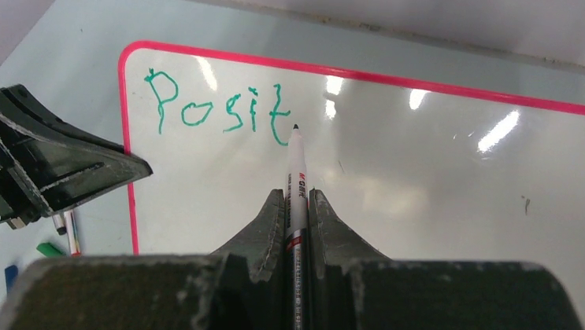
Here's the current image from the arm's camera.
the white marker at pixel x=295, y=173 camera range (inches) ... 5.8
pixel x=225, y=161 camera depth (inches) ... 10.7
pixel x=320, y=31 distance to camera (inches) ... 22.1
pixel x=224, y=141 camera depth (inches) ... 10.5
